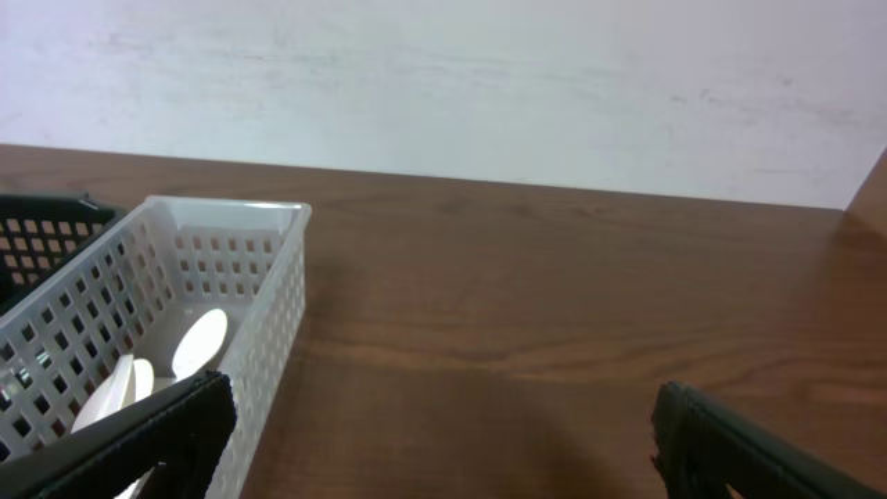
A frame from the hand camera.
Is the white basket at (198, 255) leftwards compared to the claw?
yes
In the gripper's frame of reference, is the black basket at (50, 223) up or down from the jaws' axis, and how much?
down: 57 mm
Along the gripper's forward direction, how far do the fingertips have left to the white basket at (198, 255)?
239 mm
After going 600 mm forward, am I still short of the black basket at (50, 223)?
no
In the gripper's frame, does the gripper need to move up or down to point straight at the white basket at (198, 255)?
down
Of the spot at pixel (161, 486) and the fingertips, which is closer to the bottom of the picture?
the spot at pixel (161, 486)
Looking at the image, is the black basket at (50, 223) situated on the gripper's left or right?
left
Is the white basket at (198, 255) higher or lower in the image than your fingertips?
higher
